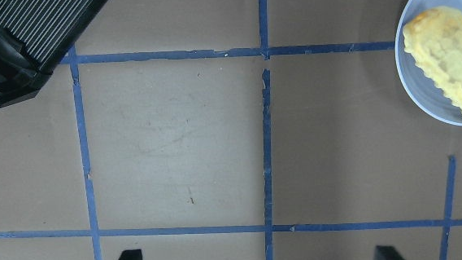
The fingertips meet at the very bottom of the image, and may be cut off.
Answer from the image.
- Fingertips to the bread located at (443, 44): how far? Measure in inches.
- The bread located at (443, 44) is located 14.5 inches from the end effector's fingertips.
